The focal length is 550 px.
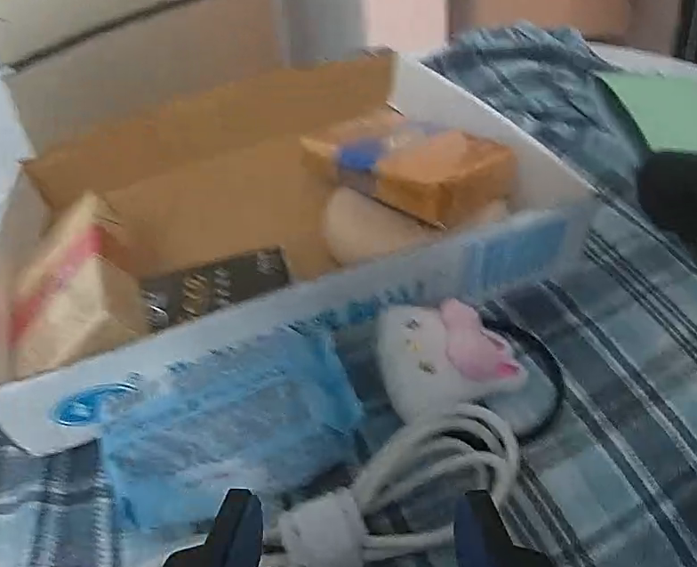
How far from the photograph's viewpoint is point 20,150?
4.239 ft

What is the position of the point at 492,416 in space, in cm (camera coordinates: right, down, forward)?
(4.3, 3.9, 15.5)

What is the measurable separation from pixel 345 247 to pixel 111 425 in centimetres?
11.4

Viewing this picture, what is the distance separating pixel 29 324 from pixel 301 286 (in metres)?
0.11

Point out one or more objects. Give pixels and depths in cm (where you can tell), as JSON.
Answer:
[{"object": "blue tissue pack", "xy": [224, 430], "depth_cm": 14.8}, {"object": "white cardboard box", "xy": [268, 314], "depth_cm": 16.9}, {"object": "bundled white cable", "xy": [402, 492]}, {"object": "white cat plush", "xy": [446, 354], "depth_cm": 16.1}]

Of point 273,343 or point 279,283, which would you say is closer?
point 273,343

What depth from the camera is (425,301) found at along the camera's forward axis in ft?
0.64

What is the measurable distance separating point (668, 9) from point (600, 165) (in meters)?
1.87

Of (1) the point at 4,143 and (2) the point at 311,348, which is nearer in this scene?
(2) the point at 311,348

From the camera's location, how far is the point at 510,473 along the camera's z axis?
146 mm

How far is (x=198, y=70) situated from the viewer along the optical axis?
969 mm

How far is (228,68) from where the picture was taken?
3.276 ft

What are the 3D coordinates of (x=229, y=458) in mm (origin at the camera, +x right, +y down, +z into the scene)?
(-34, 48, 145)

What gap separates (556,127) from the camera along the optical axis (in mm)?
319

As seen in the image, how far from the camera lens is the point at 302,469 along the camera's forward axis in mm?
150

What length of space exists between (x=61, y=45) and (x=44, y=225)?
2.433 feet

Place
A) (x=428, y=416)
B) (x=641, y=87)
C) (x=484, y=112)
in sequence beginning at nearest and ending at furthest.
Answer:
(x=641, y=87) < (x=428, y=416) < (x=484, y=112)

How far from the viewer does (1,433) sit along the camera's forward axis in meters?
0.18
